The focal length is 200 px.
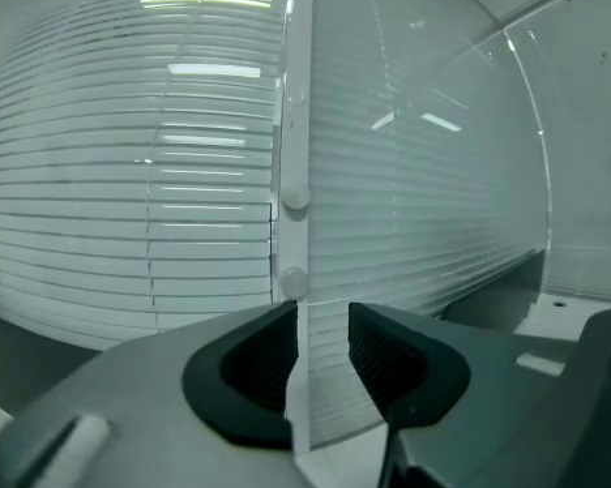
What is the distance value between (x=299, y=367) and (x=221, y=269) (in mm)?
157

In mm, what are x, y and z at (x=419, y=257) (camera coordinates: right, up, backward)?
(185, -27, -295)

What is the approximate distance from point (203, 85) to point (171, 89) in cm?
3.8

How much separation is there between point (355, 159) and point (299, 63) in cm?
14.9

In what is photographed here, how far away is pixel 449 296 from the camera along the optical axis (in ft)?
1.088

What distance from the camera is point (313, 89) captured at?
0.208 m

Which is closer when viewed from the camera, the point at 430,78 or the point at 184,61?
the point at 184,61

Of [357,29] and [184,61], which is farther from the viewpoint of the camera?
[357,29]

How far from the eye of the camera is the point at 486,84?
338mm

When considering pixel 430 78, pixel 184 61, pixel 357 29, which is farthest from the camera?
pixel 430 78

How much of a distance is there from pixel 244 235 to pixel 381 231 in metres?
0.182

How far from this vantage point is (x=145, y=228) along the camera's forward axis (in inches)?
7.17

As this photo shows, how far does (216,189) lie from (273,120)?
4.06 inches

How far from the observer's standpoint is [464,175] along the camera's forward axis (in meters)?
0.315

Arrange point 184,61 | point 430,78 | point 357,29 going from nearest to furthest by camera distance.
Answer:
point 184,61 → point 357,29 → point 430,78

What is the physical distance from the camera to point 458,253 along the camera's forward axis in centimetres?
32.9

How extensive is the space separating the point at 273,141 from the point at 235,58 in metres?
0.125

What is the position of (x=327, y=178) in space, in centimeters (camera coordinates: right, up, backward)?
(2.6, 8.1, -23.3)

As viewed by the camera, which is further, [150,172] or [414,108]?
[414,108]

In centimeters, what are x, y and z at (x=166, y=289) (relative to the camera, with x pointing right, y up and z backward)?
(-15.2, -5.4, -19.7)

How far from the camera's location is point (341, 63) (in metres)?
0.213

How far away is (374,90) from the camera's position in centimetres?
23.5

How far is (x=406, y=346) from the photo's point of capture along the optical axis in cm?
7.0
